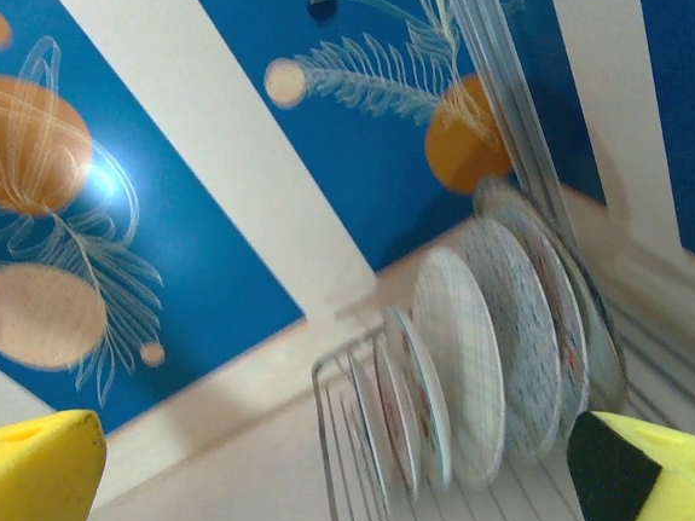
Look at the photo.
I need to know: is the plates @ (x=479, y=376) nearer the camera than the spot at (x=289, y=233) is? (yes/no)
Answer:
yes
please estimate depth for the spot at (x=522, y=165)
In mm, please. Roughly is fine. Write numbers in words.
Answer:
six hundred eighty-one millimetres
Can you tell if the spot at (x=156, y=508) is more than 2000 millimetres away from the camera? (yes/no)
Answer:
no
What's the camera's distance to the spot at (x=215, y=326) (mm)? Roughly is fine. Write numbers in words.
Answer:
seven hundred thirteen millimetres
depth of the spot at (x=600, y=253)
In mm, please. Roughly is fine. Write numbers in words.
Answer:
six hundred seventy-four millimetres
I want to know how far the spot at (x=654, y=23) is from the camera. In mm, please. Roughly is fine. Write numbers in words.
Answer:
three hundred sixty-nine millimetres
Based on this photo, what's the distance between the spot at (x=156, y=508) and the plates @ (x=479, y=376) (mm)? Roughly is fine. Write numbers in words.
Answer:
six hundred eighteen millimetres
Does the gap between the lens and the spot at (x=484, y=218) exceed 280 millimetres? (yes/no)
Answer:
yes
